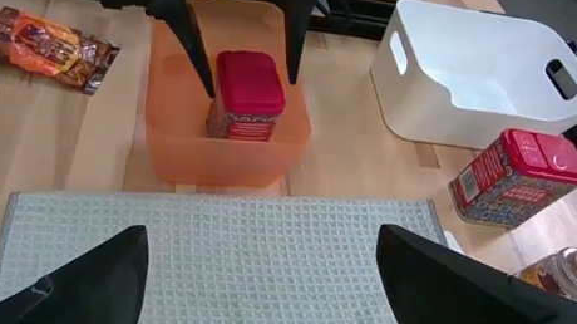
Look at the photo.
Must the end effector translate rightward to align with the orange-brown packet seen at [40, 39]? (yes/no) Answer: No.
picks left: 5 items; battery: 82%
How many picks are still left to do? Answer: 5 items
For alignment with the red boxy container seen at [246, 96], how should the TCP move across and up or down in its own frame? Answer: 0.2 cm to the left and 0.5 cm up.
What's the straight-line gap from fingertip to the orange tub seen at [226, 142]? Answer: Roughly 19.5 cm.
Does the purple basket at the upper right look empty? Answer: It's white, and looks empty.
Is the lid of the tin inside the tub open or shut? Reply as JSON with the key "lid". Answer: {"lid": "shut"}
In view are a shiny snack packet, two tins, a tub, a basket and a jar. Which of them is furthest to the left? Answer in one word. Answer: Packet
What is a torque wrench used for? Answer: It tightens a nut or bolt to a set amount of torque.
